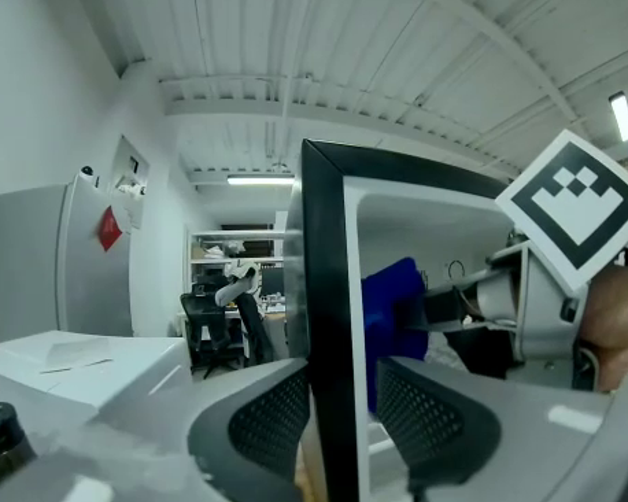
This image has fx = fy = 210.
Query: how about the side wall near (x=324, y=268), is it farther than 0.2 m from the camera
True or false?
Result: false
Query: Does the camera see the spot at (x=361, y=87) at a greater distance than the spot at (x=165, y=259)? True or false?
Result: false
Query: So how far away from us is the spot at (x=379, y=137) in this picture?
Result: 2.47 m
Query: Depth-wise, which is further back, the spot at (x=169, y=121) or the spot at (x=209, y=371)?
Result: the spot at (x=209, y=371)
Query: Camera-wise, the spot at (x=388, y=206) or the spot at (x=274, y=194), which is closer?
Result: the spot at (x=388, y=206)
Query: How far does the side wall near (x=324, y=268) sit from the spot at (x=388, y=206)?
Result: 0.07 m
